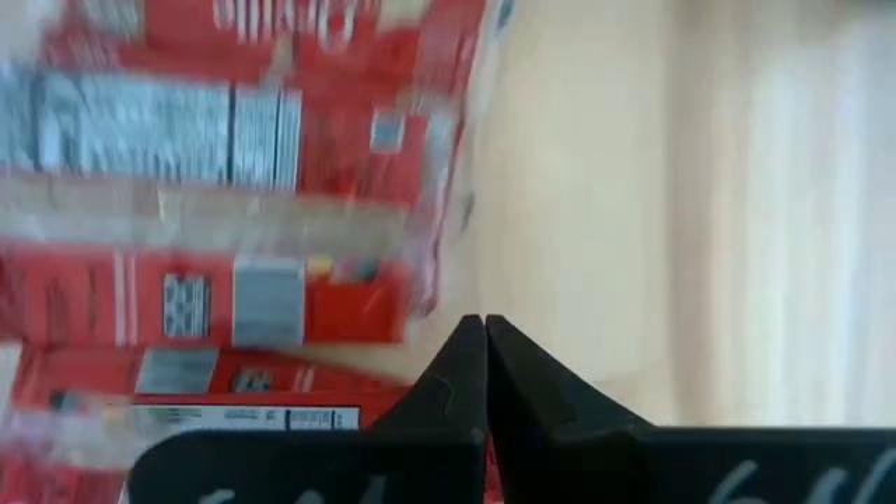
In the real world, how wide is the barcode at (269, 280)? Approximately 1.1 inches
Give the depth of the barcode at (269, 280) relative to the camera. Approximately 7.3 inches
